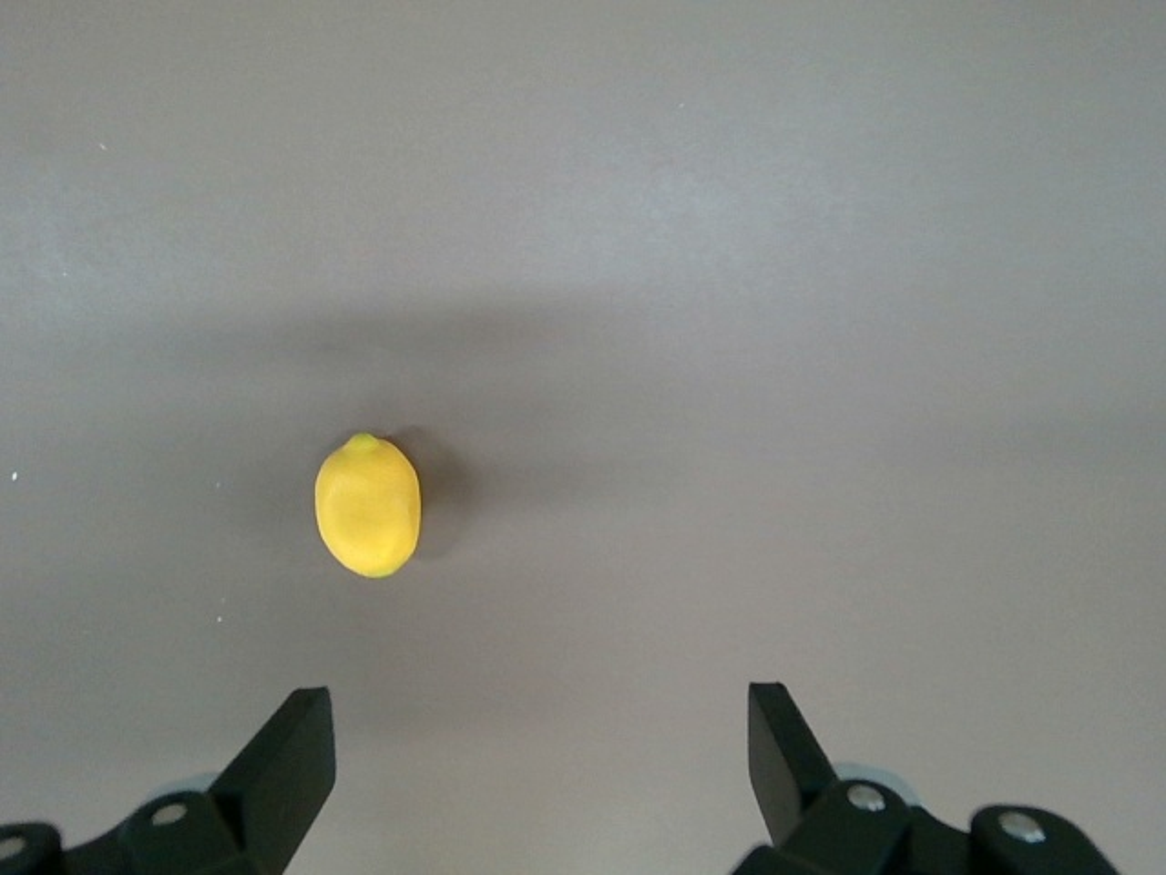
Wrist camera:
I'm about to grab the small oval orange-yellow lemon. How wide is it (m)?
0.062

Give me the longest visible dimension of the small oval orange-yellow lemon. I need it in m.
0.088

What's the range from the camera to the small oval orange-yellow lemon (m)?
0.418

